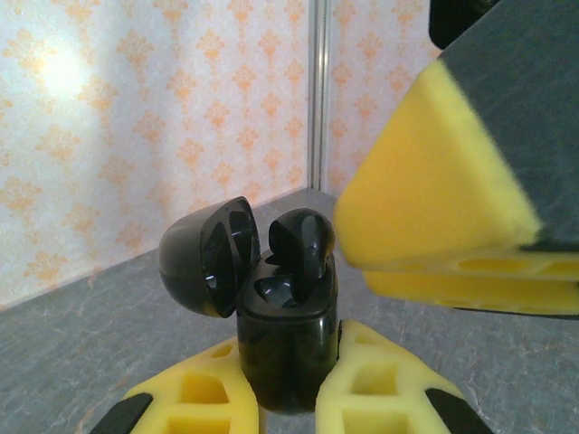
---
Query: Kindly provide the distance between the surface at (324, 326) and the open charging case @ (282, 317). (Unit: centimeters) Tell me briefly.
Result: Roughly 0.9 cm.
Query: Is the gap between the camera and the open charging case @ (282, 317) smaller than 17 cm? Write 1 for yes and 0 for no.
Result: 1
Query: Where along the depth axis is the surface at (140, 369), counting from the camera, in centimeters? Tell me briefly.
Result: Close to 43.0 cm.
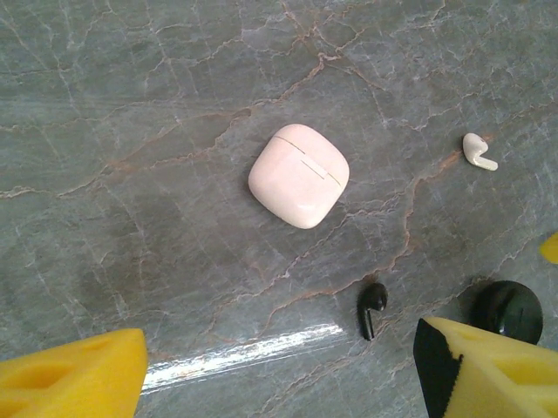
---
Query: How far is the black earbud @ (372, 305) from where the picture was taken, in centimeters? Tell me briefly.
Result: Approximately 19.2 cm.
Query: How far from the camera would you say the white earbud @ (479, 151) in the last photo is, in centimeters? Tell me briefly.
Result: Estimated at 22.0 cm.
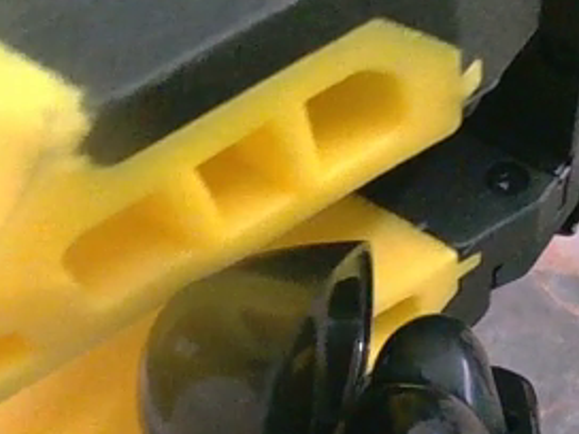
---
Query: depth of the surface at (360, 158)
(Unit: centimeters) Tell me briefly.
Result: 8.1 cm.
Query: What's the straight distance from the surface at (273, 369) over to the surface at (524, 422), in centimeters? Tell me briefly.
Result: About 2.7 cm apart.
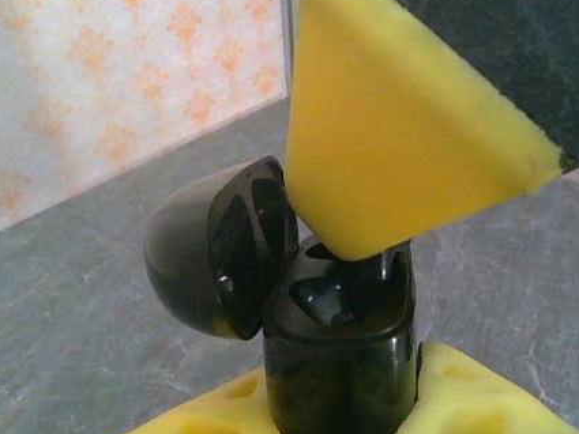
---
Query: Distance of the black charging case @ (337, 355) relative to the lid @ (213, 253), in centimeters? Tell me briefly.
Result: About 1.9 cm.
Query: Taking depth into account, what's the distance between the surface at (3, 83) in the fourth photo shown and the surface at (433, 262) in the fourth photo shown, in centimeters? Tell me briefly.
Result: Estimated: 49.6 cm.
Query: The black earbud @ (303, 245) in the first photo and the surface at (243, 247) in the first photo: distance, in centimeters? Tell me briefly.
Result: I'd say 1.8 cm.
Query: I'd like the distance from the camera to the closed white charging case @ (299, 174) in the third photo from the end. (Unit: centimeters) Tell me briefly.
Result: Looks like 16.4 cm.
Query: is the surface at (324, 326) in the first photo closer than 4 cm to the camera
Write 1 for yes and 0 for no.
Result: 0
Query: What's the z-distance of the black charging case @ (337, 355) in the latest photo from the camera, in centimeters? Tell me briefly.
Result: The black charging case @ (337, 355) in the latest photo sits about 6.4 cm away.
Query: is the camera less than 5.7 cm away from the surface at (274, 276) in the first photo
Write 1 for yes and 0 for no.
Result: 0
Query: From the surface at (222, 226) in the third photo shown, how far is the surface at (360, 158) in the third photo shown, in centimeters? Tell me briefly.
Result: About 1.5 cm, straight-line.
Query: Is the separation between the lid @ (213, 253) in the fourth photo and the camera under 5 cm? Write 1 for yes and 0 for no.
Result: 0
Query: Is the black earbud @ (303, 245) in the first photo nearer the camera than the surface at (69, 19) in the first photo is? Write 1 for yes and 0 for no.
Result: 1
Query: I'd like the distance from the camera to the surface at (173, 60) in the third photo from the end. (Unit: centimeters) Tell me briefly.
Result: 16.5 cm from the camera.
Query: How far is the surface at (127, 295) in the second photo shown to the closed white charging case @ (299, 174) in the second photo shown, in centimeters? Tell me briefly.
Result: They're about 9.7 cm apart.
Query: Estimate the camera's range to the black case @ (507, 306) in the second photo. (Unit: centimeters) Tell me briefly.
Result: It's roughly 21.2 cm from the lens.
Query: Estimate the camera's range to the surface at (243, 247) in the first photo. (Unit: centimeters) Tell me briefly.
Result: Estimated at 9.0 cm.
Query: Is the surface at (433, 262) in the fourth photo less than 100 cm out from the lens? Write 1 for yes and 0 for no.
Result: 1
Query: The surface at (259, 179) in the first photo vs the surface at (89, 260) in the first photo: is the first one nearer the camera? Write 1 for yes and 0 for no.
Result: 0
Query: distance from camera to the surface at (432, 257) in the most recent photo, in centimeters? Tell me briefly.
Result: It's about 54.1 cm away.
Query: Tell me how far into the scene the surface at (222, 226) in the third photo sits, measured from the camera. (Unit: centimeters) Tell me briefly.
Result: The surface at (222, 226) in the third photo sits about 7.8 cm away.
